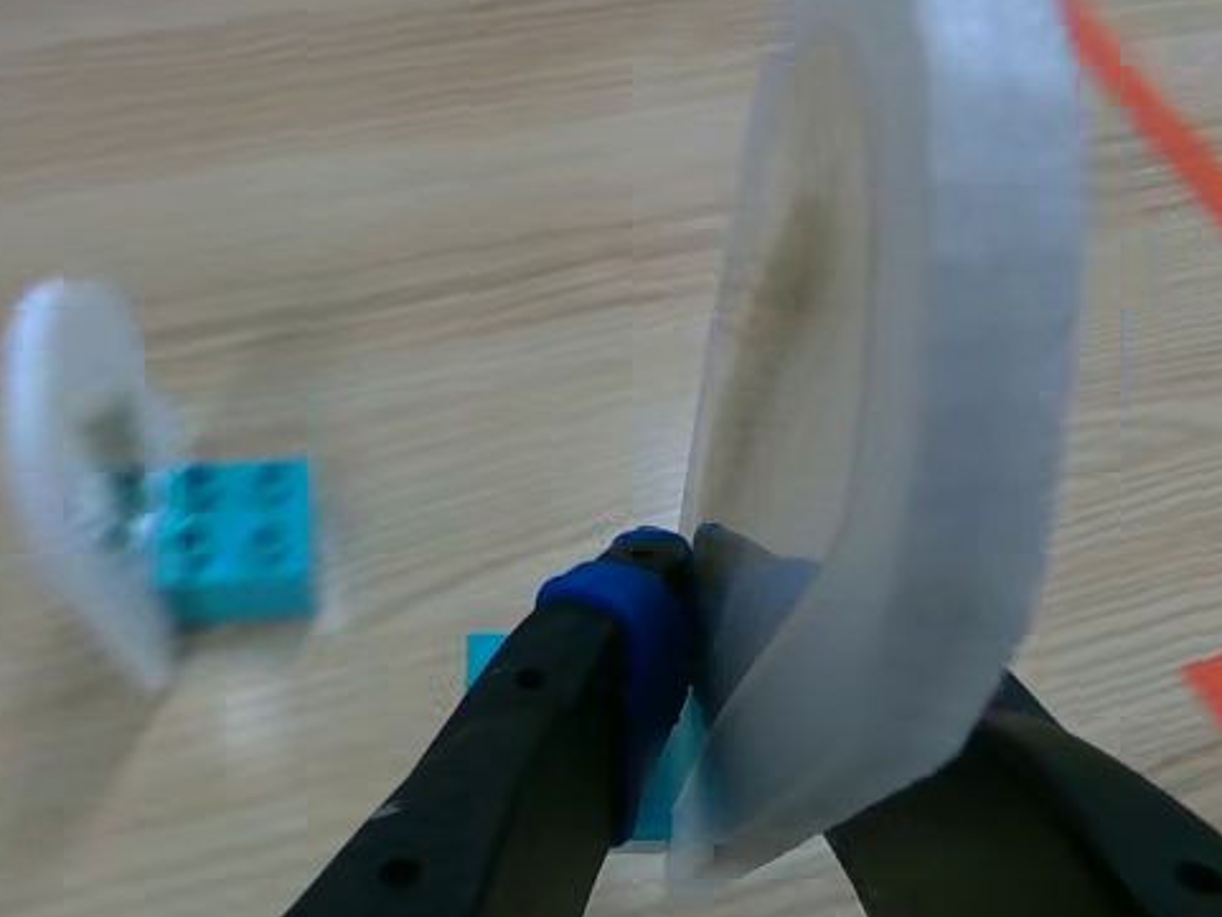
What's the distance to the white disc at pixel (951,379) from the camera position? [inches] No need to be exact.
About 2 in from the camera.

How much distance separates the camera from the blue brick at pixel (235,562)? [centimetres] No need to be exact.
Its depth is about 23 cm.

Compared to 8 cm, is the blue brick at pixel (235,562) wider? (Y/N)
N.

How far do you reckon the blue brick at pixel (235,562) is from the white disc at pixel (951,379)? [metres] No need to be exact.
My estimate is 0.21 m.

